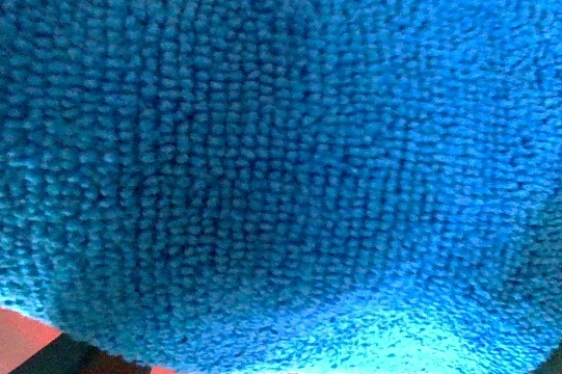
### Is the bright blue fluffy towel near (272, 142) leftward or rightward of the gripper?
Left, I think.

